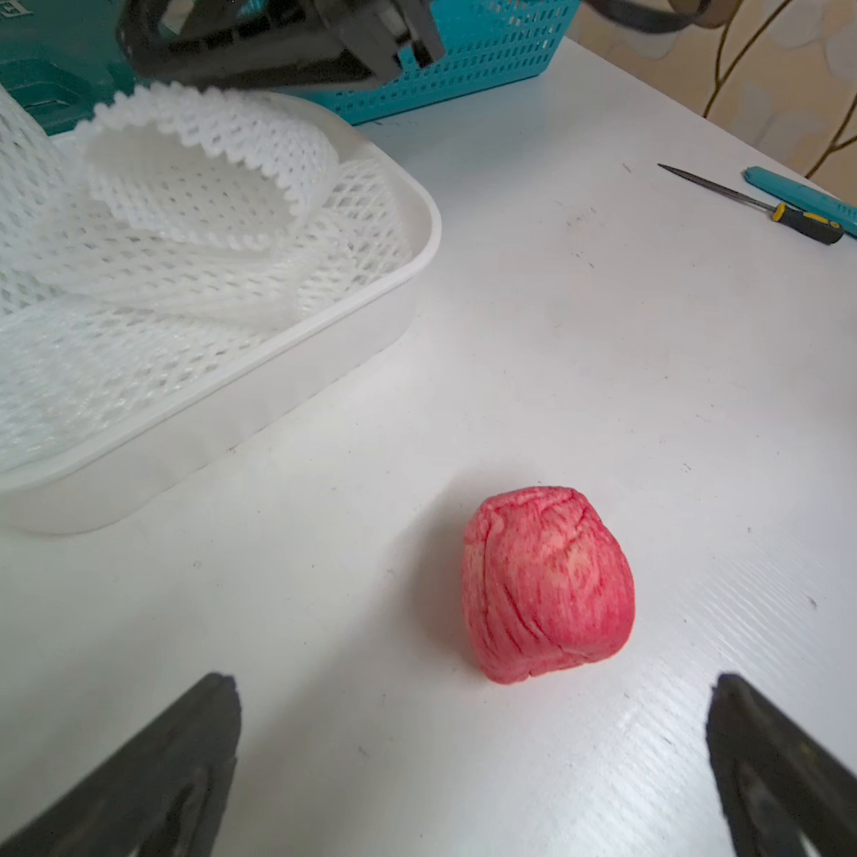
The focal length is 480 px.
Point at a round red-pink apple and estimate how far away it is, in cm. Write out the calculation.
Pixel: (549, 583)
Opposite edges: (462, 600), (626, 558)
Size in pixels = √((626 - 462)² + (600 - 558)²) = 169 px
Real size ≈ 6.4 cm
Distance from the camera = focal length × real size / size in pixels = 480 × 6.4 / 169 = 18.2 cm
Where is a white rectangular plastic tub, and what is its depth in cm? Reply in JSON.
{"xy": [267, 416], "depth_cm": 23.9}
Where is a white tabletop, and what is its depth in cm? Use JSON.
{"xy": [717, 355], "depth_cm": 33.6}
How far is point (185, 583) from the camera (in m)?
0.203
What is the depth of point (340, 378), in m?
0.269
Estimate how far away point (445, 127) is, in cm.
42.0
